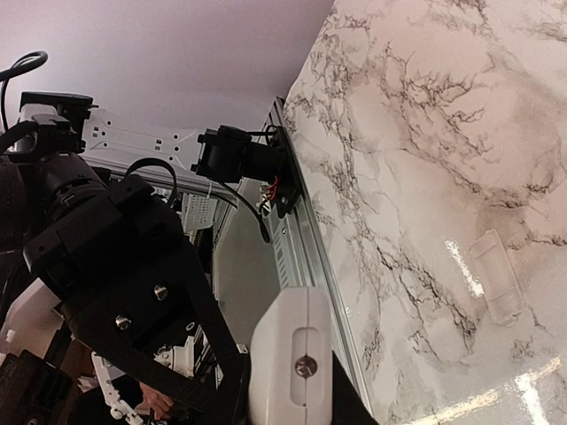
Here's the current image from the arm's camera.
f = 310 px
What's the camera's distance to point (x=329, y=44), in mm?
449
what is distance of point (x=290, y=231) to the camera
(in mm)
450
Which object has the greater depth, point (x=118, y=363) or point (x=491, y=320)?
point (x=491, y=320)
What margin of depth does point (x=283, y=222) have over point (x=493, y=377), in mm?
348
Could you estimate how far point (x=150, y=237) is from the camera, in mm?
121
